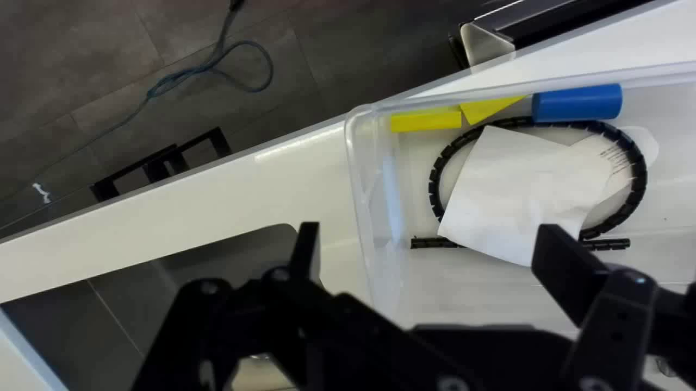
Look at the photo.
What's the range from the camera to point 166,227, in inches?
The camera is 19.3 inches from point 166,227.

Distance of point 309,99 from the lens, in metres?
Roughly 1.266 metres.

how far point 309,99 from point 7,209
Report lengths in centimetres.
Close to 145.0 centimetres.

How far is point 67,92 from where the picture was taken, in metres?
Close to 1.424 metres.

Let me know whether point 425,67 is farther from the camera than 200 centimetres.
no

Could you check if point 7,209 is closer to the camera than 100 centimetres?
no

